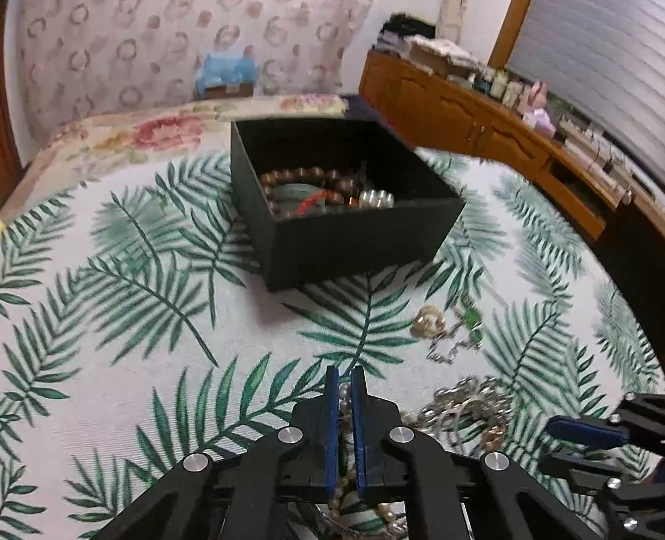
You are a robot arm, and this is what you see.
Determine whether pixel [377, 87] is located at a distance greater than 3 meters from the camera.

no

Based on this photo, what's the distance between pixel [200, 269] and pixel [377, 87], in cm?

215.1 centimeters

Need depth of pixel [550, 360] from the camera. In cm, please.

18.1 centimeters

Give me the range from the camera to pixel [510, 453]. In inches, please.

5.2 inches

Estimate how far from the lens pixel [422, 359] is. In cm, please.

16.5 centimeters

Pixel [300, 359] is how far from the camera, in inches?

6.0 inches

